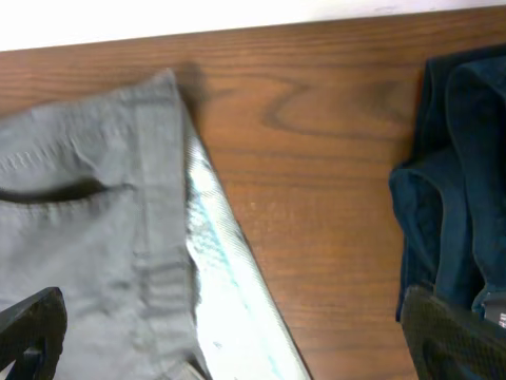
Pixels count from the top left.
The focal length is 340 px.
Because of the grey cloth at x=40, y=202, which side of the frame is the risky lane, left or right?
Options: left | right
left
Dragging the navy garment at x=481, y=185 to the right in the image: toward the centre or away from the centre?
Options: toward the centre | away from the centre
away from the centre
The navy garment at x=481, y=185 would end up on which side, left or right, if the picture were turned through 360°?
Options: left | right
right
